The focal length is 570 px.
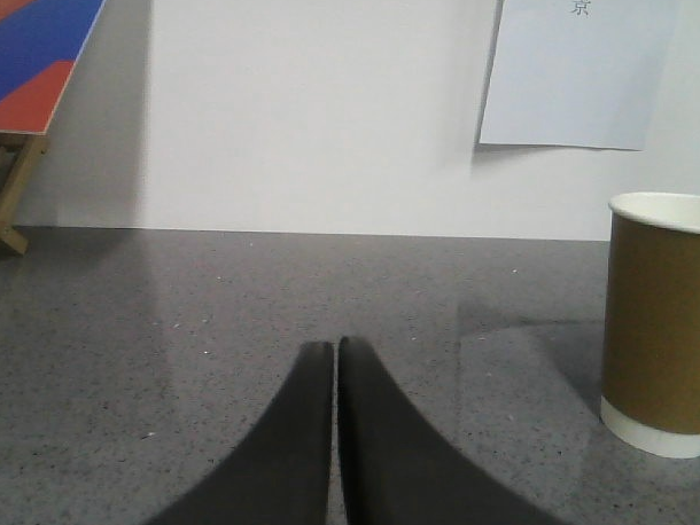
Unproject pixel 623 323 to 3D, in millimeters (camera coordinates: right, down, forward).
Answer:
(151, 34, 324)

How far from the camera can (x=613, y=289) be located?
332 mm

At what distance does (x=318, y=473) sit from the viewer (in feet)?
0.24

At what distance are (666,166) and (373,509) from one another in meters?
0.74

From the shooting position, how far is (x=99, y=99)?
0.64m

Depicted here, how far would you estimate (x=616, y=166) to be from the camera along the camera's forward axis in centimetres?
69.0

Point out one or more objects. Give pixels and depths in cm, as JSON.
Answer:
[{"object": "cup", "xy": [660, 322], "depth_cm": 30.2}, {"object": "coloured board", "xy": [12, 120], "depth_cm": 41.0}]

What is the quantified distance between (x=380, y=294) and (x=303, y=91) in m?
0.27

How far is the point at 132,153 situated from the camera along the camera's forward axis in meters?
0.66

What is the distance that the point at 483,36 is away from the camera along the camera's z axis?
0.63 m

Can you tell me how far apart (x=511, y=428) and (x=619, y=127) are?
47.1 centimetres

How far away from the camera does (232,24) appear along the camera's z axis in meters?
0.62

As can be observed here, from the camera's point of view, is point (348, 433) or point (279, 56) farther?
point (279, 56)

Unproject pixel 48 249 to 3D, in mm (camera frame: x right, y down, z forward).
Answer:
(-320, -14, 599)

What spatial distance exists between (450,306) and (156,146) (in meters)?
0.40

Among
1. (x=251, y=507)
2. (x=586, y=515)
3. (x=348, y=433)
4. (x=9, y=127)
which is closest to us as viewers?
(x=251, y=507)

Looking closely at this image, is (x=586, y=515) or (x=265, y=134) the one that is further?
(x=265, y=134)

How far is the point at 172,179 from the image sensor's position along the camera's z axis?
67.7cm
